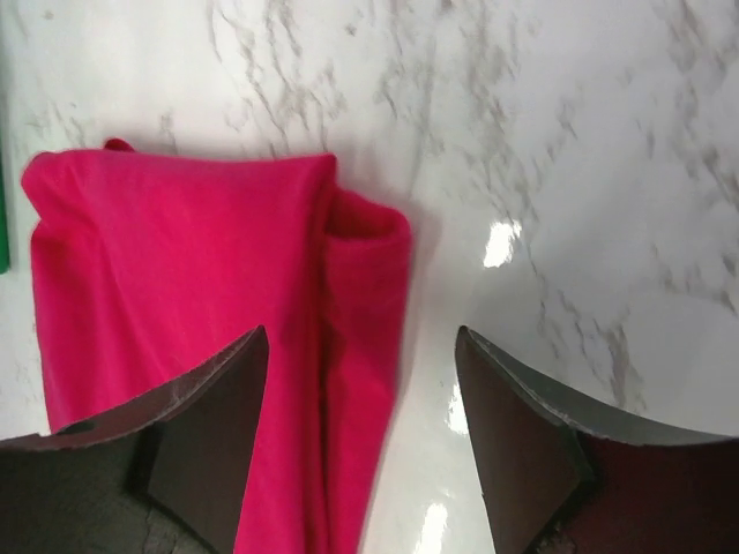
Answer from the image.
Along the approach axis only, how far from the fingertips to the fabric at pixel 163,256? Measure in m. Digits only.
0.064
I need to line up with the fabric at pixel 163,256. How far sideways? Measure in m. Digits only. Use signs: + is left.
0.093
